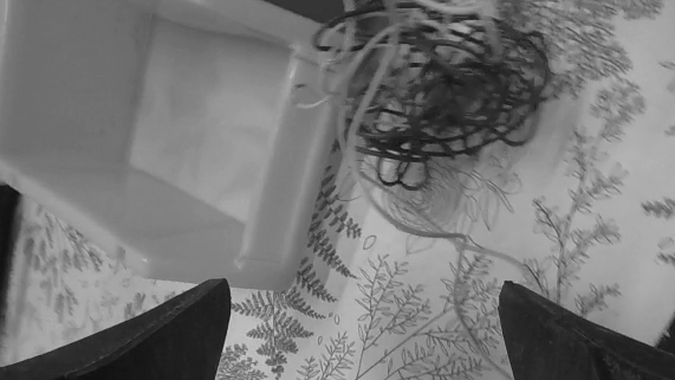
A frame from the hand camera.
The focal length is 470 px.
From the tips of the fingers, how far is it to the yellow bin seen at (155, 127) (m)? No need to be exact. Roughly 0.22 meters
